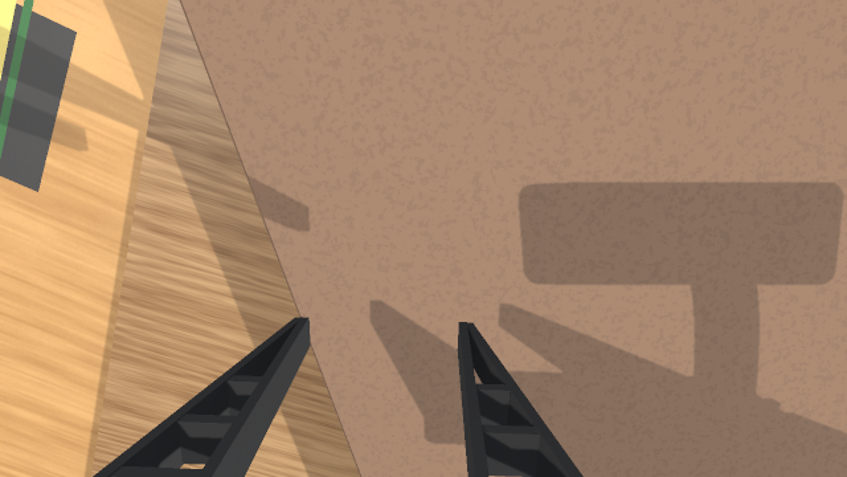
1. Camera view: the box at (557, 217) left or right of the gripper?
right
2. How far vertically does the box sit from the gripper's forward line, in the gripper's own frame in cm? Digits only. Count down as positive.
-1.9
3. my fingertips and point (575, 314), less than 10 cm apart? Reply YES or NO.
YES.
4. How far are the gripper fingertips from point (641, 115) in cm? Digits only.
8.3
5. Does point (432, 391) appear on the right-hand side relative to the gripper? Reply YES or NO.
YES.
